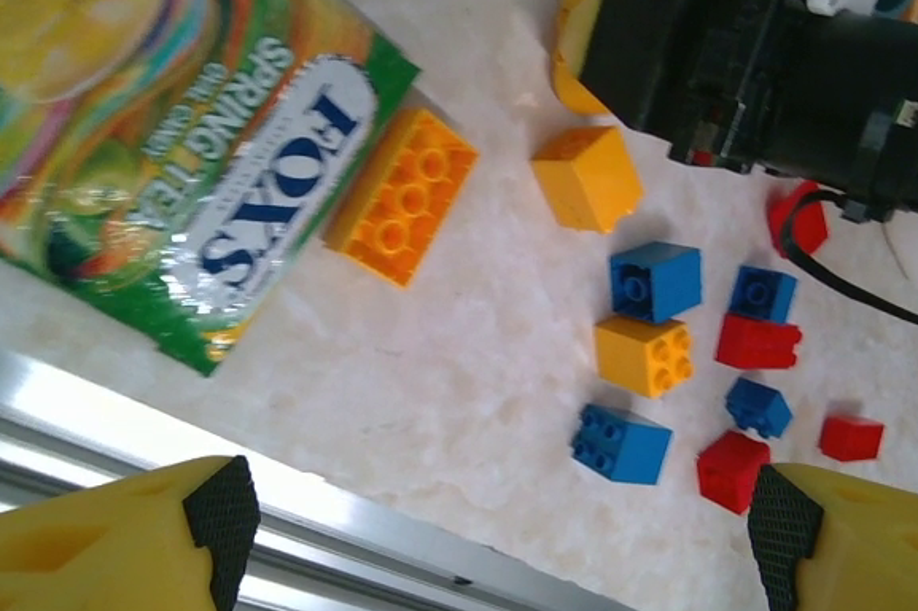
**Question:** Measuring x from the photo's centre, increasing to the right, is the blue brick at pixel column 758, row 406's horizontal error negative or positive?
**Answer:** positive

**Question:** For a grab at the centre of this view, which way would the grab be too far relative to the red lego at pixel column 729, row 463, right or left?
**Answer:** left

